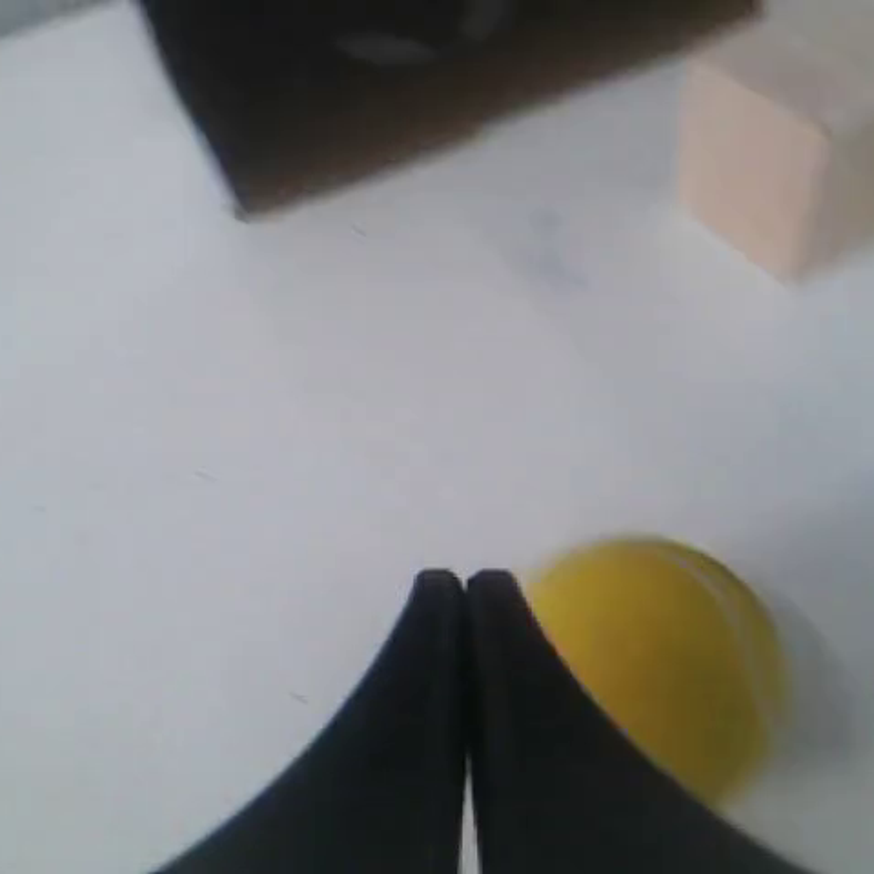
> Depth estimate for the cube at pixel x=827, y=119, please.
Approximately 24.4 cm
> Is the target, the cube at pixel x=827, y=119, left or right of where the fingers are?
Right
> Please report the up or down distance, in the wrist camera image, between the gripper's pointing line and the cube at pixel x=827, y=119.
Up by 5.6 cm
